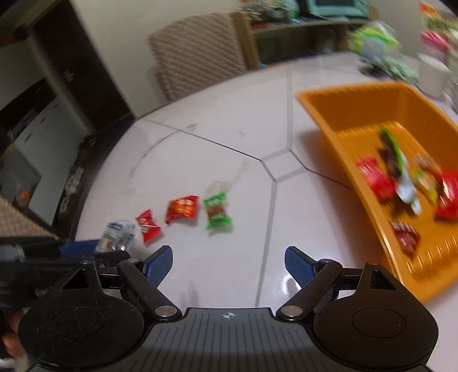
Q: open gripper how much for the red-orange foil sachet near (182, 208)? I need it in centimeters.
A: Approximately 2.5 cm.
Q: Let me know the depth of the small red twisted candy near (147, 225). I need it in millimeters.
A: 253 mm, roughly.
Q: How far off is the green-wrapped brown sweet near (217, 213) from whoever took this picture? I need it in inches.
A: The depth is 9.3 in.
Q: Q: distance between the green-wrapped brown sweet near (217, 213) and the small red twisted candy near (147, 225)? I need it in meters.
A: It's about 0.092 m.
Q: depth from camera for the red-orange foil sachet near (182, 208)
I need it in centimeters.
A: Looks like 25.1 cm.
